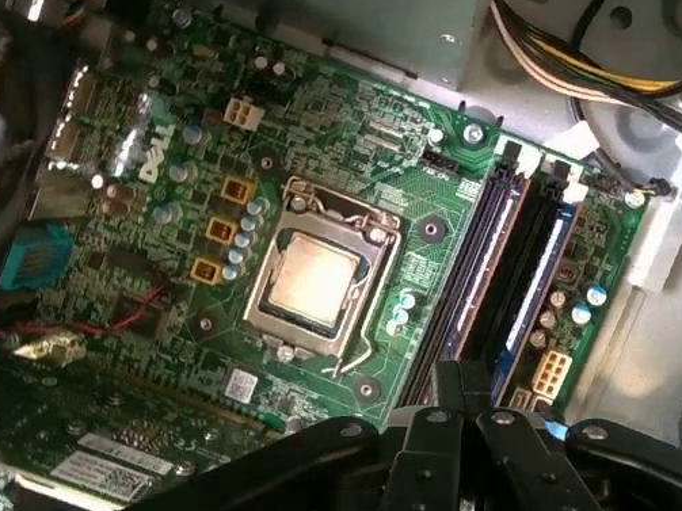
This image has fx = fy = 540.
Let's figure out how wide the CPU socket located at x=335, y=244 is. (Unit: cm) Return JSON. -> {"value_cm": 4.9}
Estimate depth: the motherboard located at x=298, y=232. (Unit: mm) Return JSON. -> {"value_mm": 224}
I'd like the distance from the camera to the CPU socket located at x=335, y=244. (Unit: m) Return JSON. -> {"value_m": 0.224}
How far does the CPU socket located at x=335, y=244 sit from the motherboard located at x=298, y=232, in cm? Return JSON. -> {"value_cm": 1.6}
